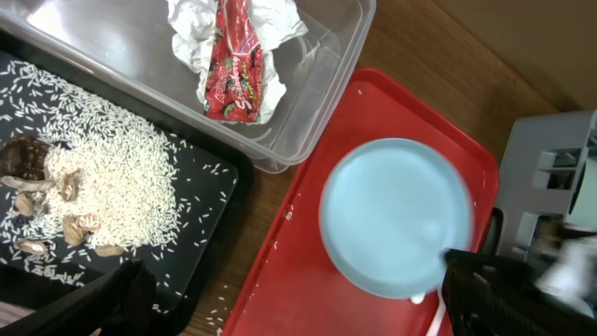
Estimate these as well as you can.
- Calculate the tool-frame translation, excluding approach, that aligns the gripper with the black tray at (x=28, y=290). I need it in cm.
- left by 23.7 cm, down by 14.0 cm
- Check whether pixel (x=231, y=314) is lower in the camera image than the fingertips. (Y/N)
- Y
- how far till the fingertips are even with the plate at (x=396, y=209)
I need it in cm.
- 24.4 cm
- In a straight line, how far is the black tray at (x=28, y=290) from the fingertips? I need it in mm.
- 299 mm
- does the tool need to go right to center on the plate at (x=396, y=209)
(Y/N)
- Y
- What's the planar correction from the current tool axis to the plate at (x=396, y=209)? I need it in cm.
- right by 12.2 cm, down by 13.8 cm
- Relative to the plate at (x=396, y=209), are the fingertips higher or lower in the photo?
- lower
